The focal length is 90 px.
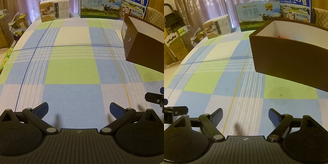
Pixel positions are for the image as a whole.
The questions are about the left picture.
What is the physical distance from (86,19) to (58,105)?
53.6 centimetres

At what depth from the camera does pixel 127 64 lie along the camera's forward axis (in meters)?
0.292

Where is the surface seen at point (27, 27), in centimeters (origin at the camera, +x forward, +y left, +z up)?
(80.7, 61.7, 62.1)

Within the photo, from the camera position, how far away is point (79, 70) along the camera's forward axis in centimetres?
26.6

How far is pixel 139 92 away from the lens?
233 millimetres

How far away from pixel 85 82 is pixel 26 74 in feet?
0.591

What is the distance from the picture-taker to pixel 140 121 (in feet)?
0.206

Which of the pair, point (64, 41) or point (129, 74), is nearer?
point (129, 74)

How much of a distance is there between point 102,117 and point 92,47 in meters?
0.246

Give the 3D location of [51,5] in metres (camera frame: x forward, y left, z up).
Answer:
(0.388, 0.174, 0.443)

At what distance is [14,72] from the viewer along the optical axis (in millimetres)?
253

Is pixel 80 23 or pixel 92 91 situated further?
pixel 80 23

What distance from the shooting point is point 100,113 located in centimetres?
20.0

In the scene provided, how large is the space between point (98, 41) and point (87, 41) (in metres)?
0.050

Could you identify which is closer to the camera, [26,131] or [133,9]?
[26,131]

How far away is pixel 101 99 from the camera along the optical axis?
22.0 cm

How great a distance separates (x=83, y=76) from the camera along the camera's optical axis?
25.5cm
